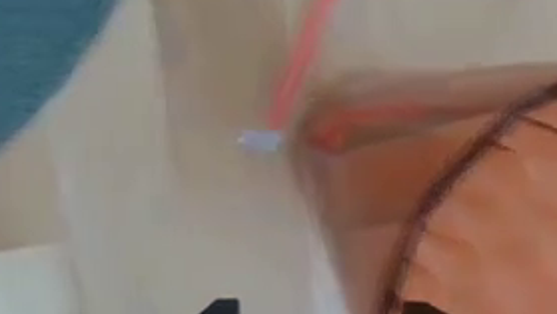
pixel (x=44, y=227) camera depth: 254 mm
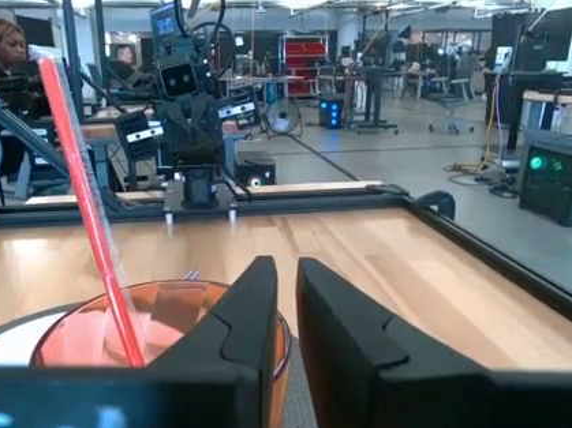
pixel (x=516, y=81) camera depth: 3713 mm
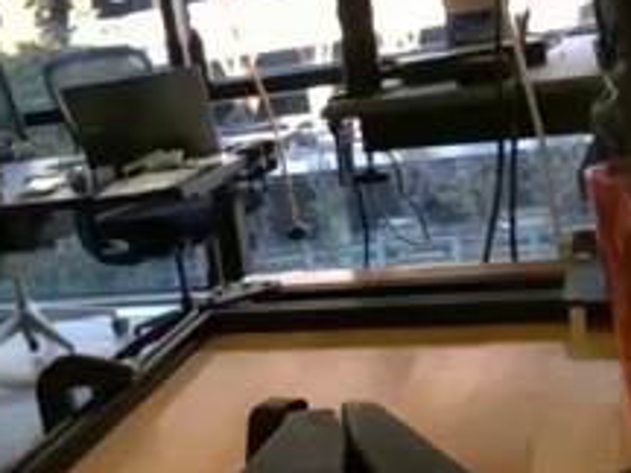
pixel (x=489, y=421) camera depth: 579 mm
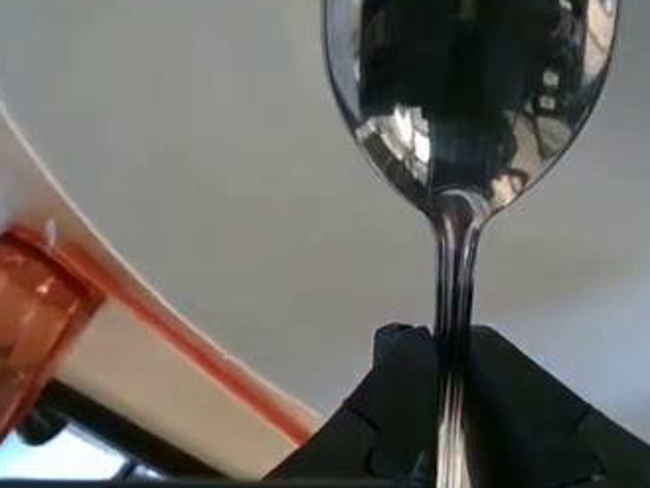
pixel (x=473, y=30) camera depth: 90 mm
